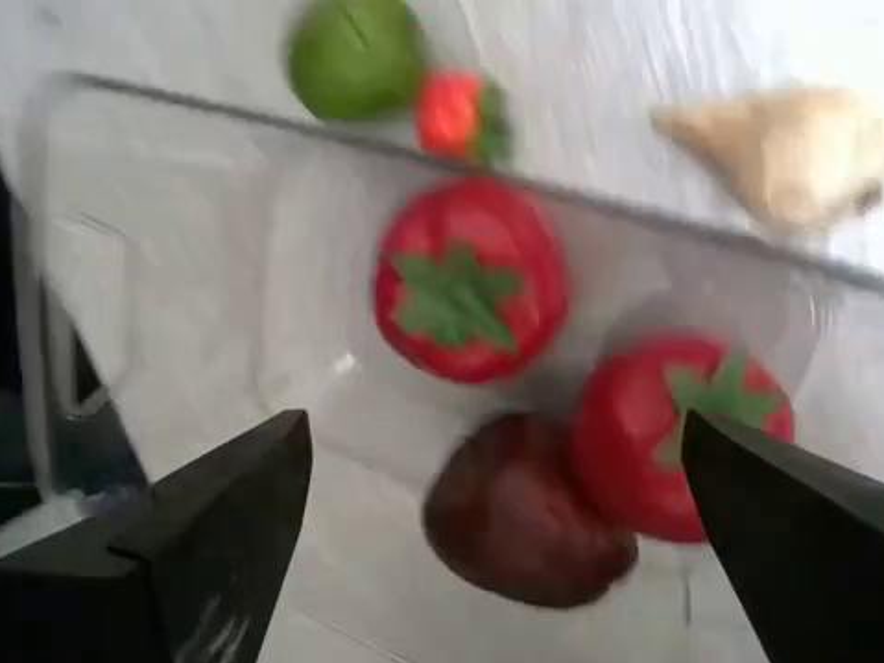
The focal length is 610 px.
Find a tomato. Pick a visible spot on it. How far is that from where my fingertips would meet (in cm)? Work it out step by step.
Where the fingertips would meet: at (504, 440), depth ≈ 10.9 cm
Tomato: at (506, 305), depth ≈ 17.3 cm
Forward = object depth - fingertip depth = 17.3 - 10.9 = 6.4 cm
Right of the fingertips ≈ 0.7 cm
Down from the fingertips ≈ -2.8 cm
Total distance = √(forward² + right² + down²) = √(6.4² + 0.7² + (-2.8)²) = 7.0 cm
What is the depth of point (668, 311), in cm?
21.9
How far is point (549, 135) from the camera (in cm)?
21.9
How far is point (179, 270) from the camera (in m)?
0.305
